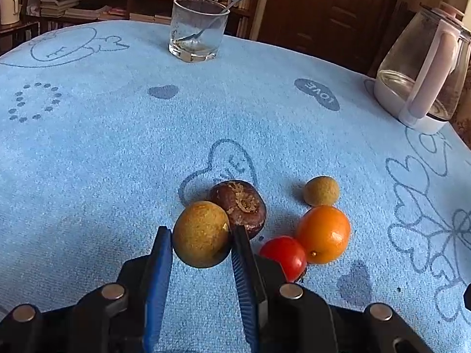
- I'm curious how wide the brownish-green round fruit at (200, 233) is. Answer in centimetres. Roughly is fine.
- 2 cm wide.
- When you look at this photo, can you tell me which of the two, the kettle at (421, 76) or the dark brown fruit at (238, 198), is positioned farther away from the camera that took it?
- The kettle is the farther one.
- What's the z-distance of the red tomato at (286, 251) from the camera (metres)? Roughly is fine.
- Close to 0.16 m.
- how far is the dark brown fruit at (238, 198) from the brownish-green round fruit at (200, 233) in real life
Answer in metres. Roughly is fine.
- 0.08 m
